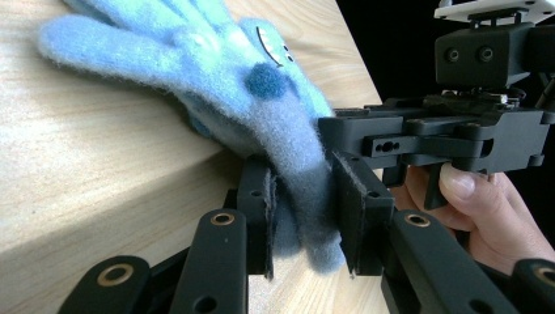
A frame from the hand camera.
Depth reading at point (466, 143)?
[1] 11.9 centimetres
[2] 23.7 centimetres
[1] 11.9 centimetres
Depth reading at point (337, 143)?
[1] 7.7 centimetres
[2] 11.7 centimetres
[2] 11.7 centimetres
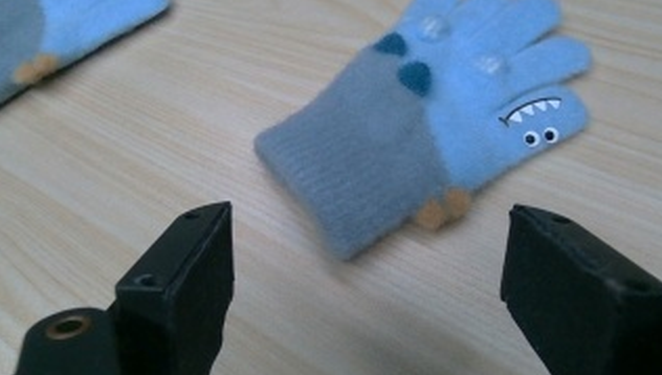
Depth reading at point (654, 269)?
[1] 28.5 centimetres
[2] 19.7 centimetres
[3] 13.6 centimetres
[3] 13.6 centimetres
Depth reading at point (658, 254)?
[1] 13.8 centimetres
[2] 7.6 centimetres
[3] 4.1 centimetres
[1] 13.8 centimetres
